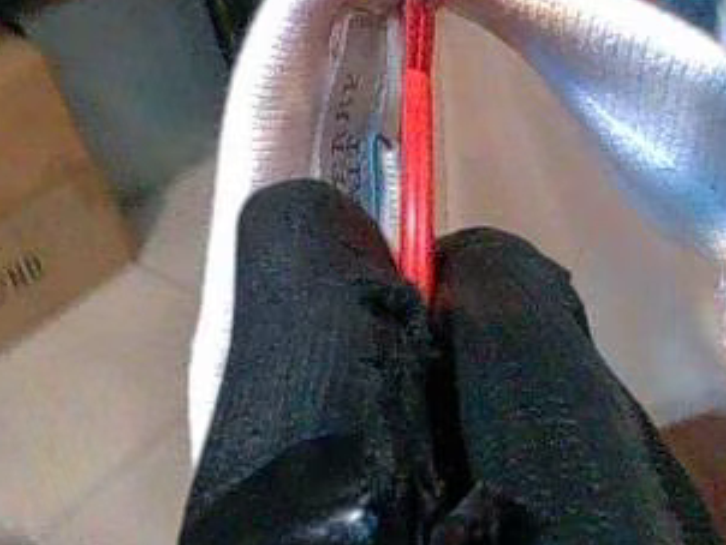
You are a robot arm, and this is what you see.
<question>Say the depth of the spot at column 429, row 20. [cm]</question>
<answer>10.0 cm</answer>
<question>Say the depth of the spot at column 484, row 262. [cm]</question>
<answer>8.6 cm</answer>
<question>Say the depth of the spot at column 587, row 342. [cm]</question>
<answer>7.8 cm</answer>
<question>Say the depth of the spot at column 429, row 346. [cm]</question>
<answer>7.5 cm</answer>
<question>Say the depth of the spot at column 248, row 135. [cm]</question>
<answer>12.3 cm</answer>
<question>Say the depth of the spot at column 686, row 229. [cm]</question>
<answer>10.2 cm</answer>
